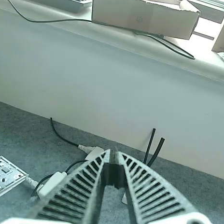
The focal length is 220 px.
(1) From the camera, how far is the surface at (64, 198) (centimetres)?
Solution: around 9.4cm
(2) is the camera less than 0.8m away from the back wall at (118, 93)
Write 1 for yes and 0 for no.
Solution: 1
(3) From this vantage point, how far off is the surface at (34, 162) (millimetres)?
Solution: around 457mm
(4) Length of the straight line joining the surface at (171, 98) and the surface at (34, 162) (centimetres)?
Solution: around 30.6cm
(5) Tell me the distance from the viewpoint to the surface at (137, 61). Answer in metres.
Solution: around 0.416m
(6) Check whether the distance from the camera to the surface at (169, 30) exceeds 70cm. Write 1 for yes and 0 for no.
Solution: 0
